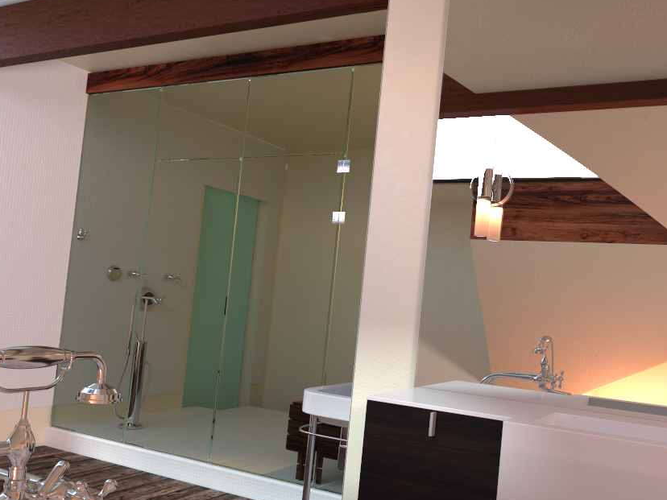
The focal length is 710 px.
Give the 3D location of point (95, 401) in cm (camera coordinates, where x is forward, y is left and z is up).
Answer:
(106, 36, -23)

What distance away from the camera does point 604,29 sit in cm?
219

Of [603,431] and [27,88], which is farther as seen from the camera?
[27,88]

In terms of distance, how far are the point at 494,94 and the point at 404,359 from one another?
0.91 metres

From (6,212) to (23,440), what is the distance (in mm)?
3759

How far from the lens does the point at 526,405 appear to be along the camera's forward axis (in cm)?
208

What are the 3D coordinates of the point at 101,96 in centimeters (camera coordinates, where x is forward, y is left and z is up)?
(481, 156, 103)

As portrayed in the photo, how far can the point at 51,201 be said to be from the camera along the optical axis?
15.2 feet

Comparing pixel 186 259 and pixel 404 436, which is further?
pixel 186 259

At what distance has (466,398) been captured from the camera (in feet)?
7.00

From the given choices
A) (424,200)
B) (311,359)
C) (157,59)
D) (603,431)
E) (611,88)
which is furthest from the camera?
(157,59)

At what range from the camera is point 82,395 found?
1.07m

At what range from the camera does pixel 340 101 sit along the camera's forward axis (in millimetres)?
3870

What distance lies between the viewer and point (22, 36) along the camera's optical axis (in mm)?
3636

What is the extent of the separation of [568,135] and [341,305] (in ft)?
5.82

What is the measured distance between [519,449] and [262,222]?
8.31 feet

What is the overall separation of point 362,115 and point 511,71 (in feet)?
5.07

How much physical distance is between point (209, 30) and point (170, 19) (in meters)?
0.21

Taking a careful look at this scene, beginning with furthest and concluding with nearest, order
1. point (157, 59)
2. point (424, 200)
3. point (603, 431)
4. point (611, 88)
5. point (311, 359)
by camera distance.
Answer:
point (157, 59)
point (311, 359)
point (424, 200)
point (611, 88)
point (603, 431)

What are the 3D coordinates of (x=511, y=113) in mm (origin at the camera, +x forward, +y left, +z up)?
(2285, -566, 431)

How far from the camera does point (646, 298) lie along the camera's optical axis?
6.61 ft

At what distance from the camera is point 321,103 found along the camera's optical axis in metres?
3.93
